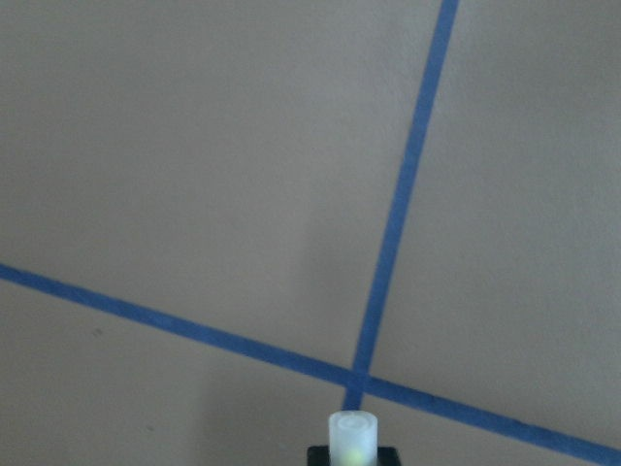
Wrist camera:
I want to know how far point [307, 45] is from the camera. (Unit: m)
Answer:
0.292 m.
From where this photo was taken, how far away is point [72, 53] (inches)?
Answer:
Approximately 12.3 in.
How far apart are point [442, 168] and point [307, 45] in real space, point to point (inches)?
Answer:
Roughly 4.7 in in a straight line.
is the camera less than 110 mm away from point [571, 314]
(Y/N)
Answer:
N
